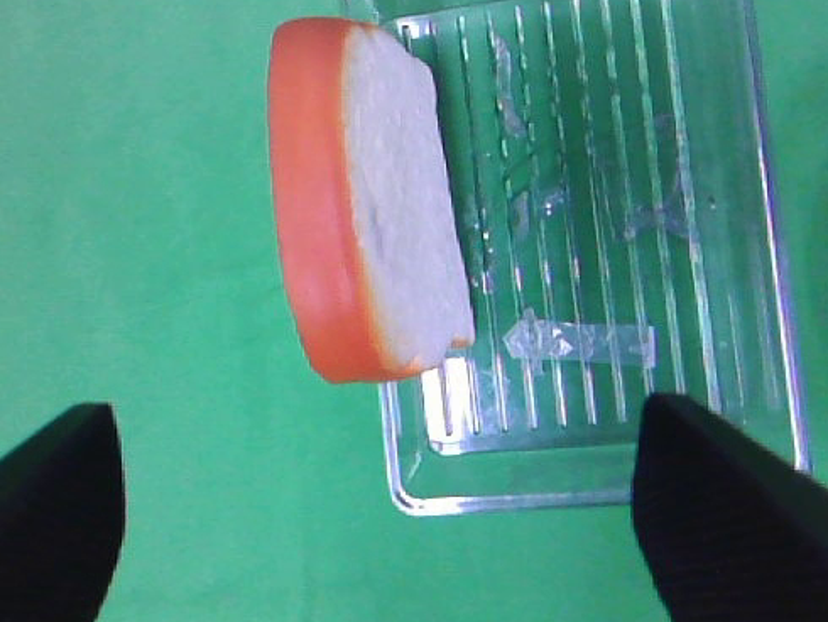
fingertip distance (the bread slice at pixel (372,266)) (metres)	0.087
